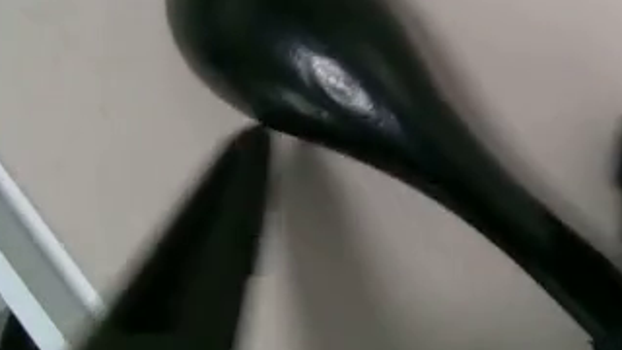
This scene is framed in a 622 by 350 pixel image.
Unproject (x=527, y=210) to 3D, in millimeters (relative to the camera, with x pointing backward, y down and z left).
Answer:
(-102, 6, -36)

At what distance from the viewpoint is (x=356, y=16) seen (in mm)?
114

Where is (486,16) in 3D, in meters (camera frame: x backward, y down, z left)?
(-0.129, -0.034, -0.037)

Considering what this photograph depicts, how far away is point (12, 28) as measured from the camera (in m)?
0.152

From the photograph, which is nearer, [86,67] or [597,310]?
[597,310]

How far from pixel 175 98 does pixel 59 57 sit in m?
0.029

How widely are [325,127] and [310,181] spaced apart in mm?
29

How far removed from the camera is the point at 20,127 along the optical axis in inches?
6.01

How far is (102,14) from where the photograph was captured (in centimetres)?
14.8

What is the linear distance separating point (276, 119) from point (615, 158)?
6.9 centimetres

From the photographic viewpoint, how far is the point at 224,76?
0.117 meters

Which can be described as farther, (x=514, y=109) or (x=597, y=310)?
(x=514, y=109)

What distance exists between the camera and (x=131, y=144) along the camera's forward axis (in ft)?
0.487

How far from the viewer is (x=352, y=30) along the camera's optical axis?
0.113 metres

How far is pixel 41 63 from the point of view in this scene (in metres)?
0.151
